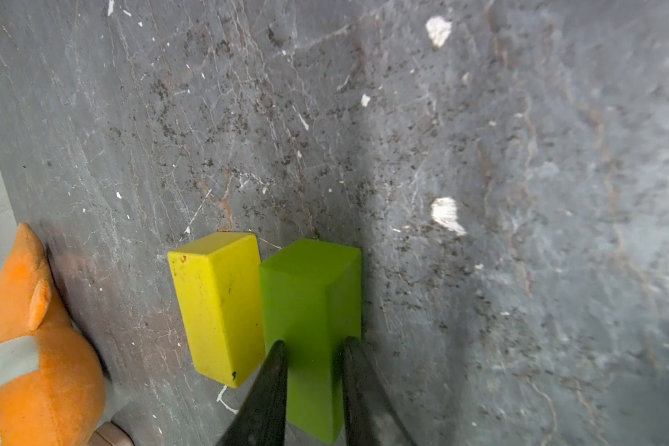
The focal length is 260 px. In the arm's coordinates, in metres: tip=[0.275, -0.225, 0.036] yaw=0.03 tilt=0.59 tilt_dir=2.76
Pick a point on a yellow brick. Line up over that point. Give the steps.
Yellow brick: pixel (214, 264)
Going straight down, the gripper lands at: (314, 357)
Gap right in the picture ≈ -0.045 m
Gap up in the picture ≈ 0.024 m
Picture right, in the arm's axes = (cos(yaw), sin(yaw)) = (cos(0.03), sin(0.03)) = (1.000, 0.030)
Picture up, in the arm's axes = (-sin(yaw), cos(yaw)) = (-0.030, 1.000)
Move = gap right * picture right + gap up * picture up = -0.045 * (1.000, 0.030) + 0.024 * (-0.030, 1.000) = (-0.046, 0.023) m
New position = tip + move = (0.275, -0.225) + (-0.046, 0.023) = (0.229, -0.202) m
Distance to move = sqrt((-0.046)^2 + 0.023^2) = 0.051 m
Lined up to begin with (within 0.02 m)? 0.051 >= 0.02, so no
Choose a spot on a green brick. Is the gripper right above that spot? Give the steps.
Green brick: pixel (312, 274)
Going straight down, the gripper lands at: (314, 357)
Gap right in the picture ≈ 0.000 m
Gap up in the picture ≈ 0.031 m
Picture right, in the arm's axes = (cos(yaw), sin(yaw)) = (cos(0.03), sin(0.03)) = (1.000, 0.030)
Picture up, in the arm's axes = (-sin(yaw), cos(yaw)) = (-0.030, 1.000)
Move = gap right * picture right + gap up * picture up = 0.000 * (1.000, 0.030) + 0.031 * (-0.030, 1.000) = (-0.001, 0.031) m
New position = tip + move = (0.275, -0.225) + (-0.001, 0.031) = (0.274, -0.194) m
Distance to move = sqrt((-0.001)^2 + 0.031^2) = 0.031 m
Lined up (within 0.02 m)? 0.031 >= 0.02, so no
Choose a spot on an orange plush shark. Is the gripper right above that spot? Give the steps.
Orange plush shark: pixel (36, 400)
Going straight down, the gripper lands at: (314, 357)
Gap right in the picture ≈ -0.256 m
Gap up in the picture ≈ -0.132 m
Picture right, in the arm's axes = (cos(yaw), sin(yaw)) = (cos(0.03), sin(0.03)) = (1.000, 0.030)
Picture up, in the arm's axes = (-sin(yaw), cos(yaw)) = (-0.030, 1.000)
Move = gap right * picture right + gap up * picture up = -0.256 * (1.000, 0.030) + (-0.132) * (-0.030, 1.000) = (-0.252, -0.140) m
New position = tip + move = (0.275, -0.225) + (-0.252, -0.140) = (0.023, -0.365) m
Distance to move = sqrt((-0.252)^2 + (-0.140)^2) = 0.288 m
Lined up (within 0.02 m)? 0.288 >= 0.02, so no
